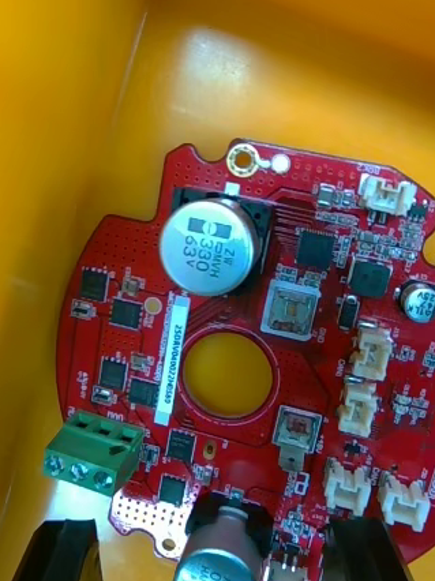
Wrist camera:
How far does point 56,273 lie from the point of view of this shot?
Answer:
10.6 cm
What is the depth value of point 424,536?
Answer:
10.8 cm
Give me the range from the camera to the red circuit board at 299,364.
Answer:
10.6 cm
